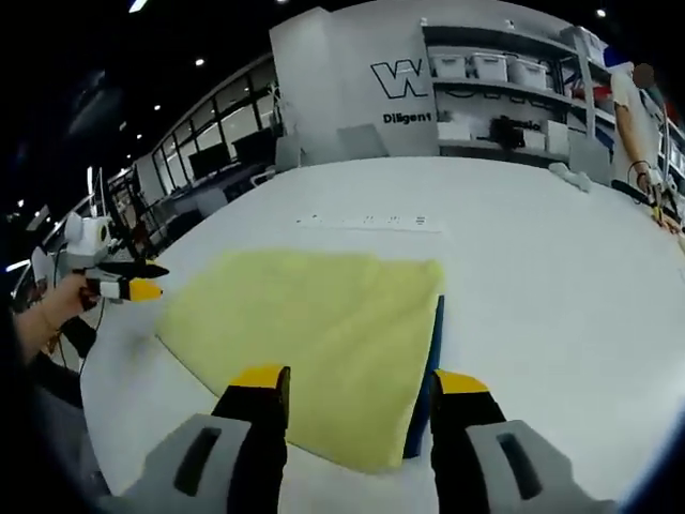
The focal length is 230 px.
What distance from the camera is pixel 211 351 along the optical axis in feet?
0.63

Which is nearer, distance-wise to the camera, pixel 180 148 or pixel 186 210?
pixel 186 210

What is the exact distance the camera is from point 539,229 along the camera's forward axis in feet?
0.89

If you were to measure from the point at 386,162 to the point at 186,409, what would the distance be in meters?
0.87

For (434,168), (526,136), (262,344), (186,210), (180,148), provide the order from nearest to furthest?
(262,344) < (434,168) < (526,136) < (186,210) < (180,148)

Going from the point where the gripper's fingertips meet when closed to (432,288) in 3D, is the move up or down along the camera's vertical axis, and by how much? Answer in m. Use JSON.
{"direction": "up", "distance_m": 0.035}

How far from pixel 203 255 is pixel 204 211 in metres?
2.11

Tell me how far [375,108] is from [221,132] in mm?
3072

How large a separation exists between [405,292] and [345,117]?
255.8 cm

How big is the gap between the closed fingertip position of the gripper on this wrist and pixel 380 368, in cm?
3.0

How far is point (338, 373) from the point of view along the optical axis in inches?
6.06

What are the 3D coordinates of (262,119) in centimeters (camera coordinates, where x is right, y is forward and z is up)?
(-149.2, 283.8, 239.5)

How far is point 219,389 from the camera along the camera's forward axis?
155 millimetres

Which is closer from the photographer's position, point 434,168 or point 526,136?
point 434,168

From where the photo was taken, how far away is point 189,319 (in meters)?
0.24

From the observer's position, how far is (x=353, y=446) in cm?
11.1

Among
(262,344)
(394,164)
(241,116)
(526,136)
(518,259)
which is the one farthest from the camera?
(241,116)

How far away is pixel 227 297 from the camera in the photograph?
264 mm

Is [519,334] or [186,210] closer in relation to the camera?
[519,334]

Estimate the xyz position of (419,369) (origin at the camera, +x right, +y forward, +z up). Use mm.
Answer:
(45, 144, -72)

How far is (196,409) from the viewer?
13.8 centimetres

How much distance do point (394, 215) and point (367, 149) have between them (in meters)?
1.67

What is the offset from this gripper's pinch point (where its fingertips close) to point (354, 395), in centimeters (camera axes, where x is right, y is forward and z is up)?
(-1.2, 1.0, -3.3)

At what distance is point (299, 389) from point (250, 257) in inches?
9.95

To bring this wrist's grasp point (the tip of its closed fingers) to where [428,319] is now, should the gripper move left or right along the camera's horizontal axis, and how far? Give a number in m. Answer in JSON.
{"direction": "right", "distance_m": 0.050}

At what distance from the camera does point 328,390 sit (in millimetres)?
144

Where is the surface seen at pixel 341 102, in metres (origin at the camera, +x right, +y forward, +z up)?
(-0.148, 2.005, 1.833)
